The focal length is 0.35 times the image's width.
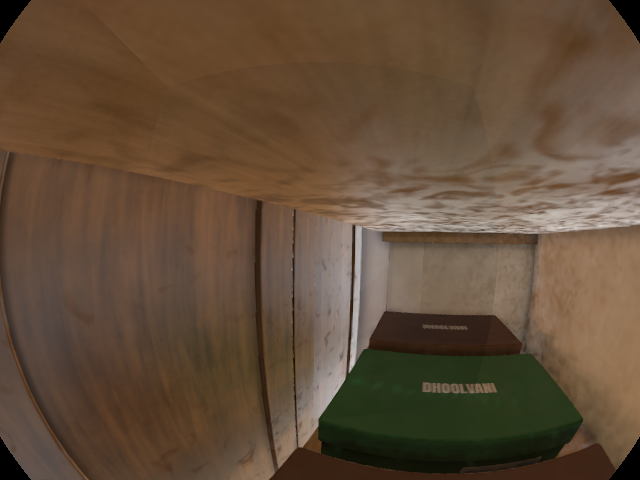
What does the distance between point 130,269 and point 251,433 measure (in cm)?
26.4

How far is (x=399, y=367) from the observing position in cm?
29.1

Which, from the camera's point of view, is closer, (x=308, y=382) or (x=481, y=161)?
(x=481, y=161)

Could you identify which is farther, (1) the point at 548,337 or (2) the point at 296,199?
(1) the point at 548,337

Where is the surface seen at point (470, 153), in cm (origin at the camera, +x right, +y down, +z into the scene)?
(5.2, -3.0, 6.2)

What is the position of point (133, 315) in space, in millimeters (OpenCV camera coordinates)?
(-134, 54, 118)

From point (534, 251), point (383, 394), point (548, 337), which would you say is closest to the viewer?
point (383, 394)

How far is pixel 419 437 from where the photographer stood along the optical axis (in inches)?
5.70

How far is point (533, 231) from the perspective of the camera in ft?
1.195

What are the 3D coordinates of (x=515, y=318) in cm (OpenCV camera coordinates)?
(57.4, 23.1, 46.1)

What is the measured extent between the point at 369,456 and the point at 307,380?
203 mm

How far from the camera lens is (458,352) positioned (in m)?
0.330

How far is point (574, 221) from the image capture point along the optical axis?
0.158 metres

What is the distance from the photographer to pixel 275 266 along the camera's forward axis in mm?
272

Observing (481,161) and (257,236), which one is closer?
(481,161)

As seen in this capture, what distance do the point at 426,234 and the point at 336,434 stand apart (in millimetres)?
530

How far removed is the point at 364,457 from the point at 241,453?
0.162 meters

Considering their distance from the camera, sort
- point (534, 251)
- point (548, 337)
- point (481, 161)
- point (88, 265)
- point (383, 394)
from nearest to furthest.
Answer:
1. point (481, 161)
2. point (88, 265)
3. point (383, 394)
4. point (548, 337)
5. point (534, 251)

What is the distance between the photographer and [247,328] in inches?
9.24

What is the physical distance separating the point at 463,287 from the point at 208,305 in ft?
2.041

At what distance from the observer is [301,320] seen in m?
0.333

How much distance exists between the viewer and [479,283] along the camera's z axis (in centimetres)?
51.9

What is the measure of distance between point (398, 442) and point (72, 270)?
11.77 inches
